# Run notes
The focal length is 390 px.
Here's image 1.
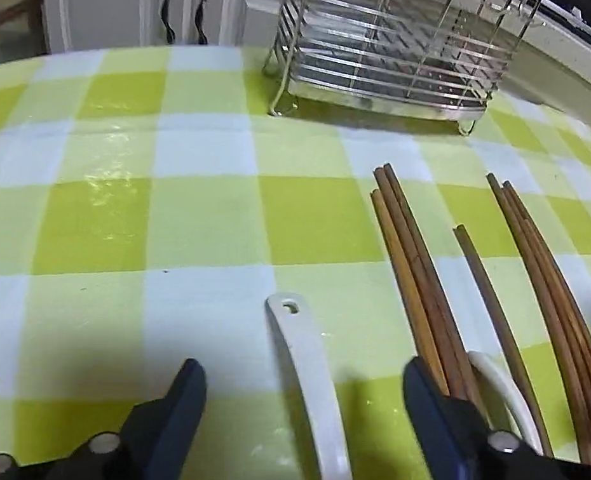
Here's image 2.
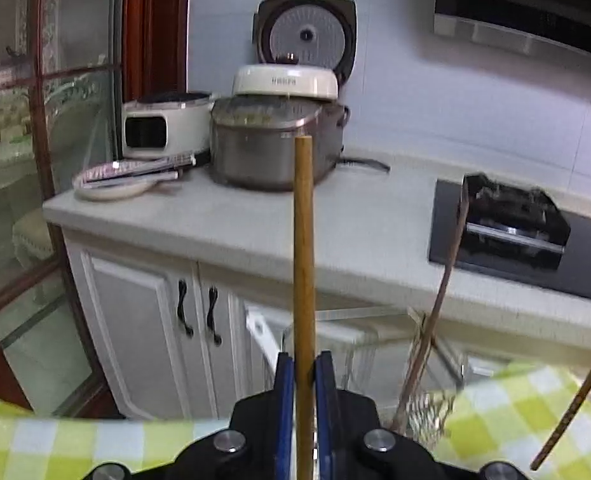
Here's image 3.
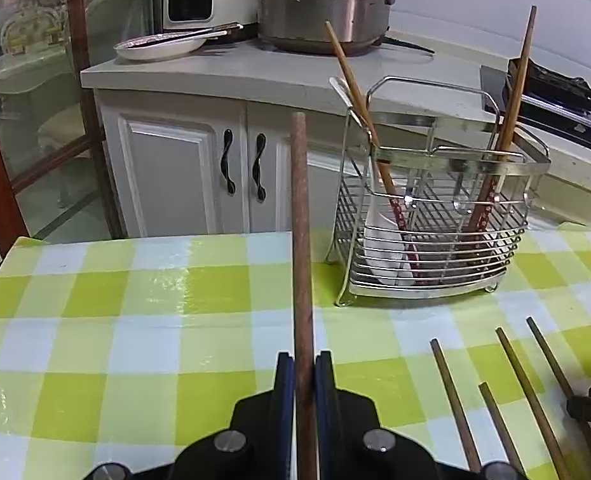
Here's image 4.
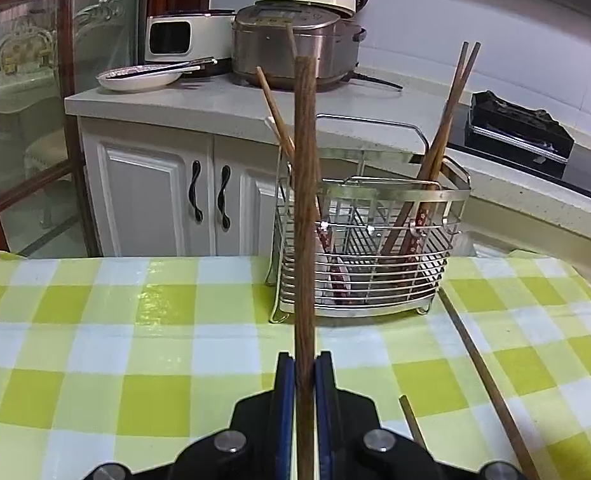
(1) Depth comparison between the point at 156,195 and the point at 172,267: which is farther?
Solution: the point at 156,195
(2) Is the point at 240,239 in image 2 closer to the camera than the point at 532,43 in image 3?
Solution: yes
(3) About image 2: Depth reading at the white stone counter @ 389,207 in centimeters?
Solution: 75.2 centimeters
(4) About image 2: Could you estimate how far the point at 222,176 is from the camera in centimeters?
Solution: 80.1 centimeters
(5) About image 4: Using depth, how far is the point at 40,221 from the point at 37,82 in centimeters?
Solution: 38.5 centimeters
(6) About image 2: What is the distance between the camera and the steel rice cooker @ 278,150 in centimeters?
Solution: 73.8 centimeters
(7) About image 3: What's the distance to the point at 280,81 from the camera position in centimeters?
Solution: 55.1 centimeters
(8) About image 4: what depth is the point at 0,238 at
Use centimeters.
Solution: 77.4 centimeters
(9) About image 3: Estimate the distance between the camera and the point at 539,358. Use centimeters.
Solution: 28.1 centimeters
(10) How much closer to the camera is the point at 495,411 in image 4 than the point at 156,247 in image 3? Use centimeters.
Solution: 9.3 centimeters
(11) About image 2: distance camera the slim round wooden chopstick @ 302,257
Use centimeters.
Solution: 11.5 centimeters
